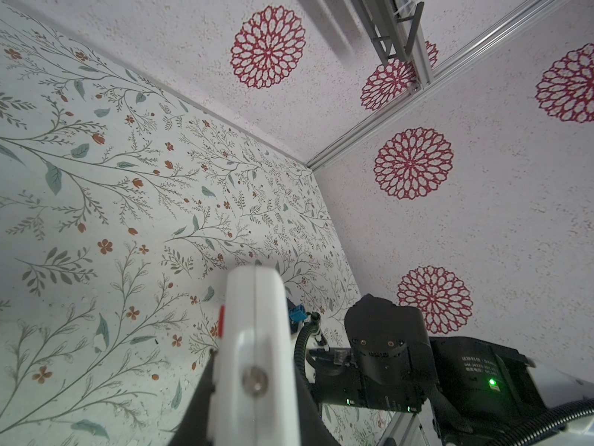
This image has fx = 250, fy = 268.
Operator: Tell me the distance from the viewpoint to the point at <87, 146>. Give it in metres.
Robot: 0.285 metres
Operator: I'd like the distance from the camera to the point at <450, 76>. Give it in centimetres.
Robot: 79.1 centimetres
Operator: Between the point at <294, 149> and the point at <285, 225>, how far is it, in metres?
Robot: 0.362 metres
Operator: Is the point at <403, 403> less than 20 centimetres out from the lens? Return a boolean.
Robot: false
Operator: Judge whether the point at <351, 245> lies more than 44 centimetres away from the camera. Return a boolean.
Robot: true
